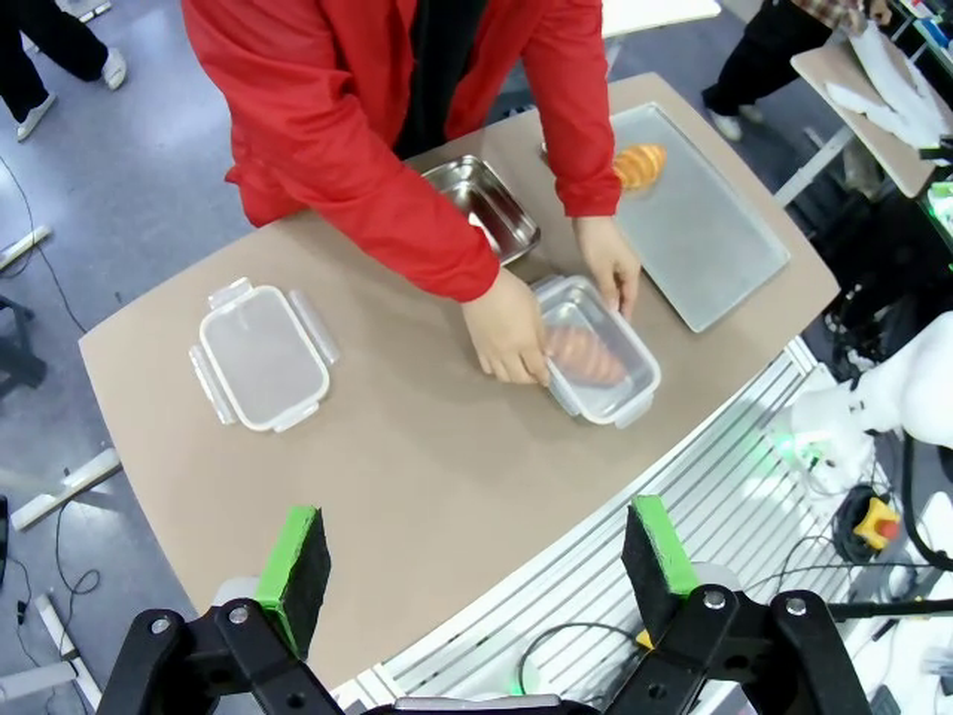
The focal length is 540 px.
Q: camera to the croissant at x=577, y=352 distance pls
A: Approximately 0.714 metres
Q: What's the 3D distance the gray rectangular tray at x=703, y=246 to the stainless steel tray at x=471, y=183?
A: Approximately 0.407 metres
